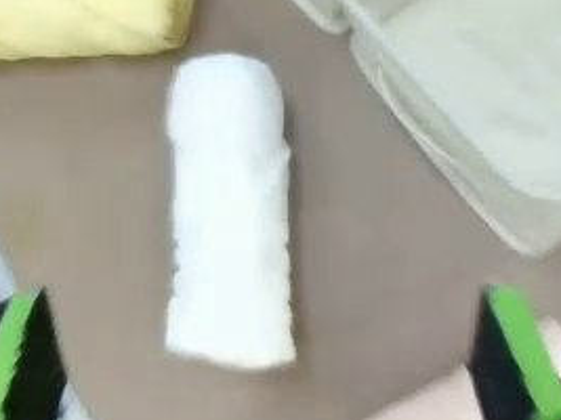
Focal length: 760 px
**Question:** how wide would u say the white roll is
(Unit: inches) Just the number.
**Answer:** 3.1

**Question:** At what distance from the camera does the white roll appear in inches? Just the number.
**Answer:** 19.5

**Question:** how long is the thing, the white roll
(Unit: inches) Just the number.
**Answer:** 8.4

